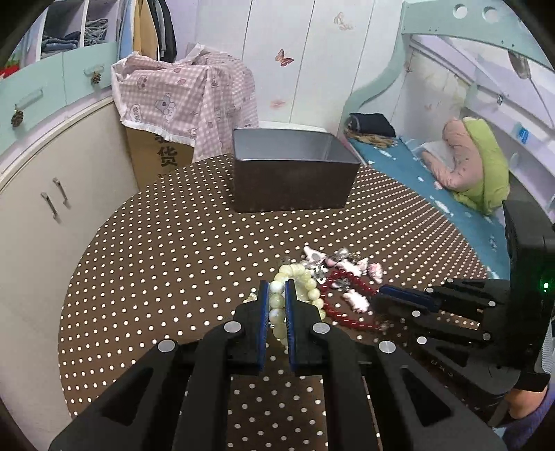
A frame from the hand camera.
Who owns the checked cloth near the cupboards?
Can't tell from the photo.
What is the Euclidean distance between point <206, 71> and the pink checked cloth at <184, 93> in centimetres? Return JSON.
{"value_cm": 11.7}
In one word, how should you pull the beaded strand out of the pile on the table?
Gently
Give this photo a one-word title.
Jewelry
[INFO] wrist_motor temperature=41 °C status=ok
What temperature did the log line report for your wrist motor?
The log line reported 41 °C for my wrist motor.
